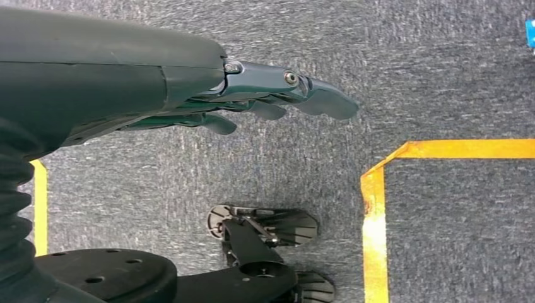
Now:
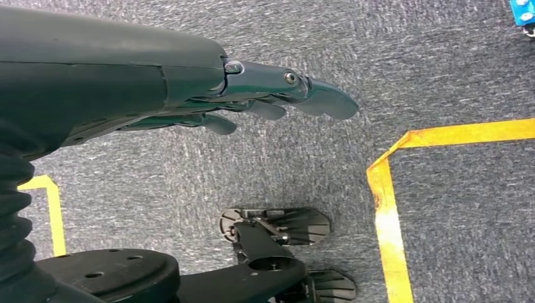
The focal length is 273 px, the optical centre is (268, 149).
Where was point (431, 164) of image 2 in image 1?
[425, 176]
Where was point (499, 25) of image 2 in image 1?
[510, 44]
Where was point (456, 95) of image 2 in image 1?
[459, 110]
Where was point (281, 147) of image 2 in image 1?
[279, 147]
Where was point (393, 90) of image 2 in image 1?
[398, 100]
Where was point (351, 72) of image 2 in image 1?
[358, 78]
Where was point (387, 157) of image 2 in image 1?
[383, 165]
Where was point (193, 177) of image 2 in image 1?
[186, 170]
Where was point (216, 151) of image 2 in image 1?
[213, 146]
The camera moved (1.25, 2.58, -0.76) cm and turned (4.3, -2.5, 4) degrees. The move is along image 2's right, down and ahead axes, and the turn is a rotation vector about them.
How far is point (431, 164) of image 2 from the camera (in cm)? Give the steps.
Same point in image 1: (425, 176)
Lens distortion: small
Corrected for the turn = (425, 176) rotated by (-4.3, 2.5, -4) degrees = (445, 186)
Parallax in y = 186 − 164 = 22 px
Pixels from centre = 186 − 149 = 37 px
Depth = (focal length × move down − pixels from centre × move ahead) ÷ parallax = (273 × 2.58 − 37 × (-0.76)) ÷ 22 = (704.34 − (-28.12)) ÷ 22 = 732.46 ÷ 22 = 33.3 cm
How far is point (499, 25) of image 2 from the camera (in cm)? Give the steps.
Same point in image 1: (510, 44)
Lens distortion: small
Corrected for the turn = (510, 44) rotated by (-4.3, 2.5, -4) degrees = (517, 46)
Parallax in y = 46 − 25 = 21 px
Pixels from centre = 46 − 149 = -103 px
Depth = (focal length × move down − pixels from centre × move ahead) ÷ parallax = (273 × 2.58 − (-103) × (-0.76)) ÷ 21 = (704.34 − 78.28) ÷ 21 = 626.06 ÷ 21 = 29.8 cm
